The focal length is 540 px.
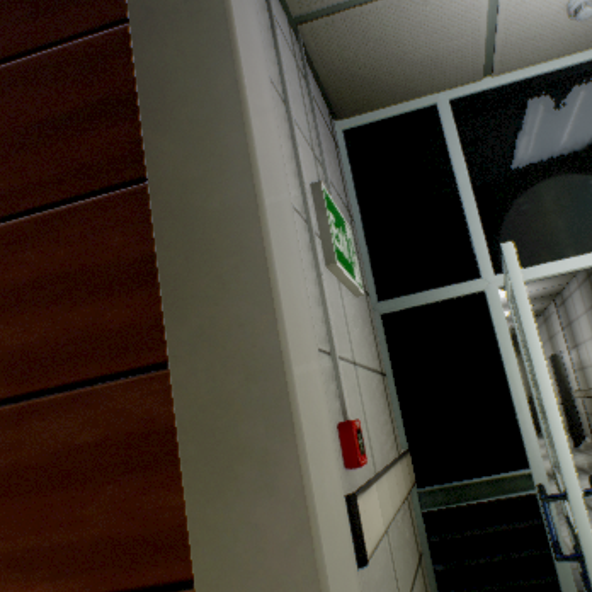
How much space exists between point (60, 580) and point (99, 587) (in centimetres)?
10

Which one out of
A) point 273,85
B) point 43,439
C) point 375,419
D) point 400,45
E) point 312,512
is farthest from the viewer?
point 400,45

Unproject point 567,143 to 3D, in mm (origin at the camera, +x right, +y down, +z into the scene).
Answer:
(1635, -914, 3105)

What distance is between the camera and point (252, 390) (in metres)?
1.27

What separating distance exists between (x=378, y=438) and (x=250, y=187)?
1441 mm

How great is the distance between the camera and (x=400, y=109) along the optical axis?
344cm

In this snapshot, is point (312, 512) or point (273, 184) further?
point (273, 184)

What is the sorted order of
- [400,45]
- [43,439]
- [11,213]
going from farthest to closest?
[400,45] > [11,213] > [43,439]

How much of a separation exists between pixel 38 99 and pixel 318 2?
146 centimetres

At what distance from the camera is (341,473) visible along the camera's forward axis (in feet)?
5.28

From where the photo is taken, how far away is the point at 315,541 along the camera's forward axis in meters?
1.17

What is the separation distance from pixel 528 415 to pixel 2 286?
2.53 m

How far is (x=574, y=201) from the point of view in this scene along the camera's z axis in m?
3.03

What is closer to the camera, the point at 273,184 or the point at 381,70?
the point at 273,184

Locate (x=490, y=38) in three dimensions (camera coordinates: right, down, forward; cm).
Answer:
(110, -144, 295)

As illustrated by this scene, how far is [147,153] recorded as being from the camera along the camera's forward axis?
1.49 metres

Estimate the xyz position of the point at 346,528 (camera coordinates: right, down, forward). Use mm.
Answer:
(135, 597, 1390)

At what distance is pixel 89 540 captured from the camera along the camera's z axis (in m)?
1.35

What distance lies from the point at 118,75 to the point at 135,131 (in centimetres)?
19

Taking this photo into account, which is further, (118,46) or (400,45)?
(400,45)

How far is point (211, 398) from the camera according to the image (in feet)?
4.26

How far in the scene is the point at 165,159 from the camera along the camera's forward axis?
4.81 feet

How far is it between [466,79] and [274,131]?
7.02 ft
